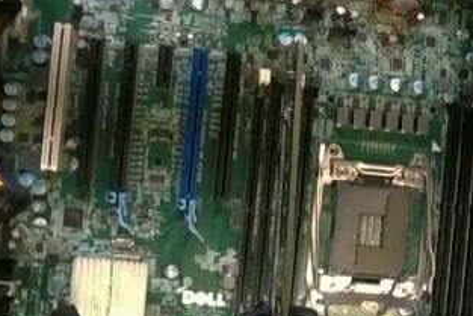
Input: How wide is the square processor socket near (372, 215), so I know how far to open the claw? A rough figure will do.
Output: 2 inches
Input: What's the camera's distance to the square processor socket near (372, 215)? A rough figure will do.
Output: 15 inches
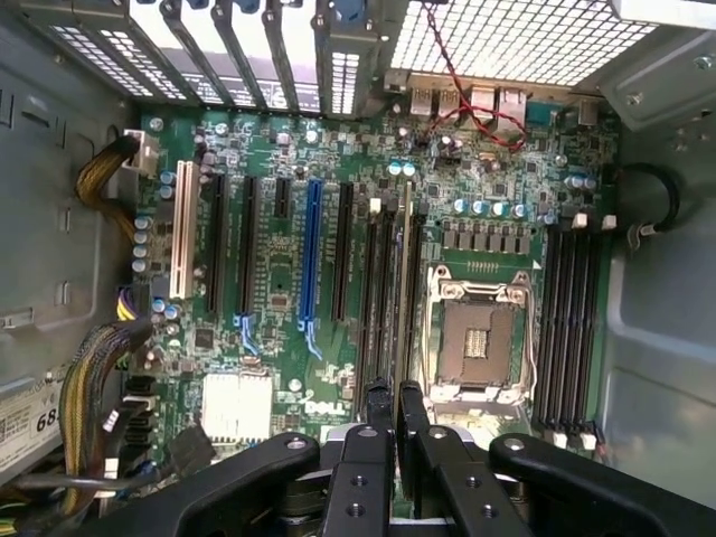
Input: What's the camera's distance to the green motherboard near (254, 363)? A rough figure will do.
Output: 12 inches
